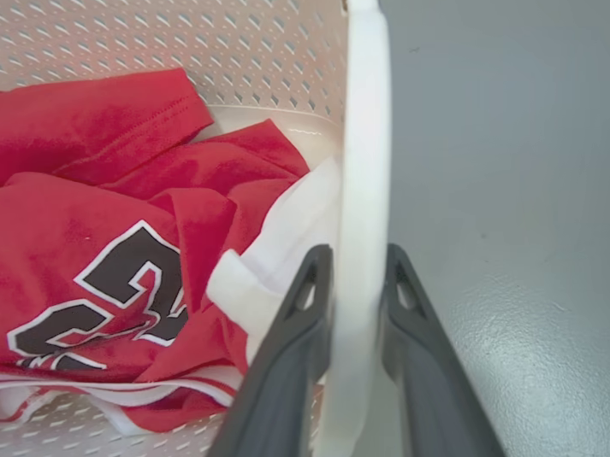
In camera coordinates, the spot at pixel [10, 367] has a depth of 18.7 cm.
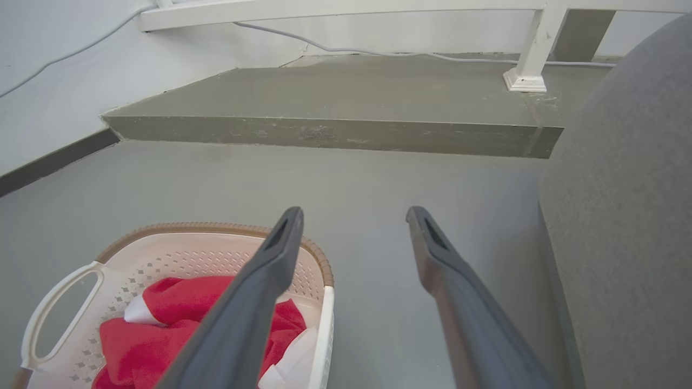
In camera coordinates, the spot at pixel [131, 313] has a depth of 29.0 cm.
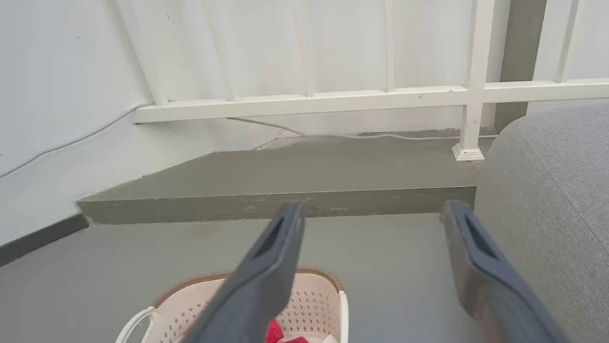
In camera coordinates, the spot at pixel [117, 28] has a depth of 90.3 cm.
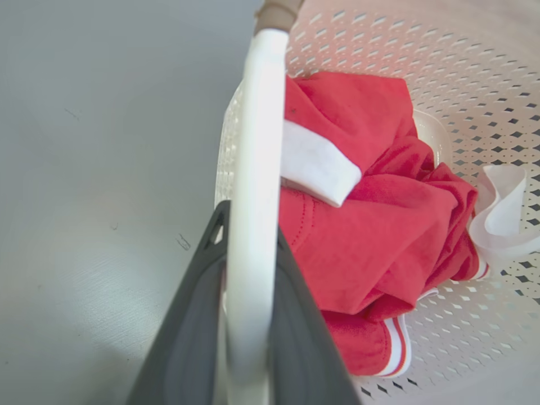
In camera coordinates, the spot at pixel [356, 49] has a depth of 17.3 cm.
